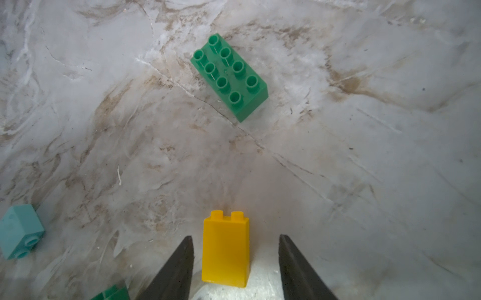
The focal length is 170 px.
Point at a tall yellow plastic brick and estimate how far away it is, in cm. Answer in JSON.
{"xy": [226, 264], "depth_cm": 11.5}
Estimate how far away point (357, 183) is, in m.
0.117
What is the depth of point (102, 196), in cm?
16.8
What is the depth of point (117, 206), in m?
0.161
